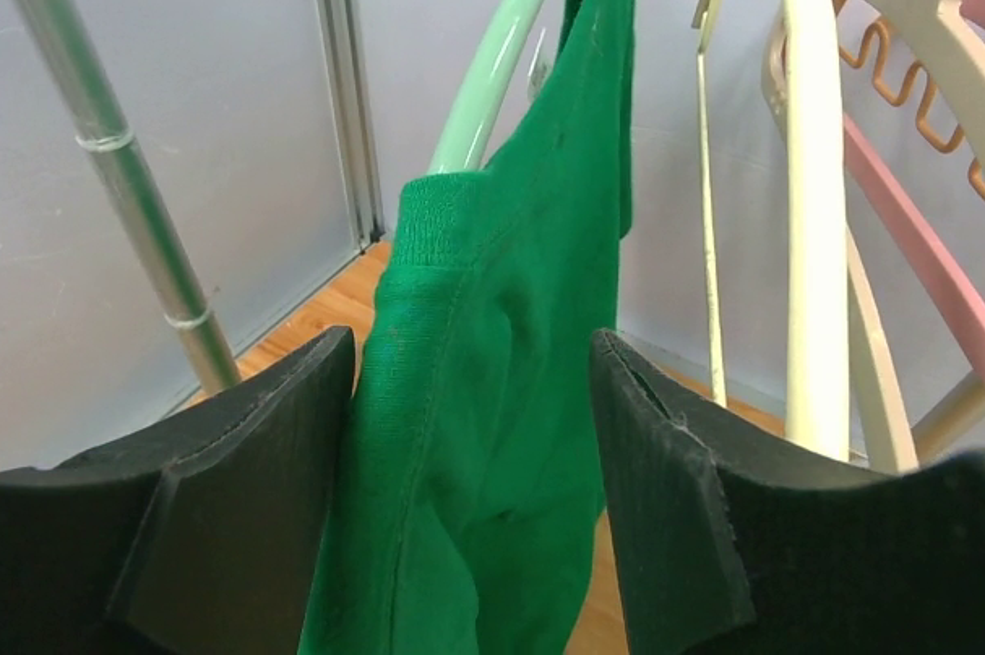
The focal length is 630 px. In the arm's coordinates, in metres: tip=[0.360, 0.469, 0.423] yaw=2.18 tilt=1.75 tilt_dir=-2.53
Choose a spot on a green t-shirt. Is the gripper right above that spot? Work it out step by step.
Green t-shirt: at (430, 581)
Going straight down, the gripper lands at: (469, 344)
Offset right in the picture: about -0.008 m
Offset up in the picture: about -0.043 m
Picture right, in the arm's axes = (cos(yaw), sin(yaw)) = (cos(2.18), sin(2.18)) = (-0.572, 0.820)
Picture up, in the arm's axes = (-sin(yaw), cos(yaw)) = (-0.820, -0.572)
Move = offset right * picture right + offset up * picture up = -0.008 * (-0.572, 0.820) + (-0.043) * (-0.820, -0.572) = (0.040, 0.018) m
Goal = tip + move = (0.360, 0.469) + (0.040, 0.018) = (0.400, 0.487) m
Distance to move = sqrt(0.040^2 + 0.018^2) = 0.044 m
Lined up (within 0.02 m)? 0.044 >= 0.02, so no
